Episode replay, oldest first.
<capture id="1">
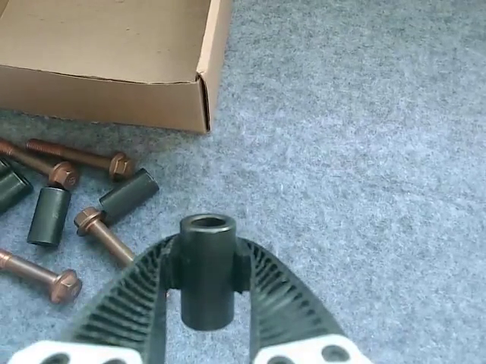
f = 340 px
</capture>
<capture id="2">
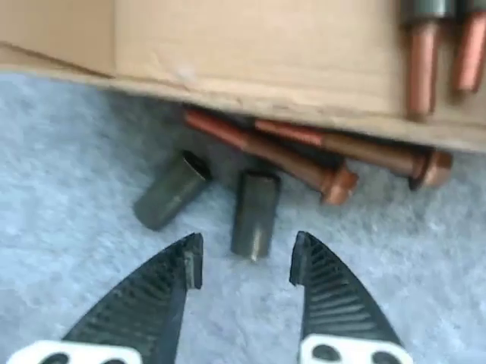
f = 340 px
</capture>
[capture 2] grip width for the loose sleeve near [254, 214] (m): 0.018
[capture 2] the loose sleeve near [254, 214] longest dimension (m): 0.041
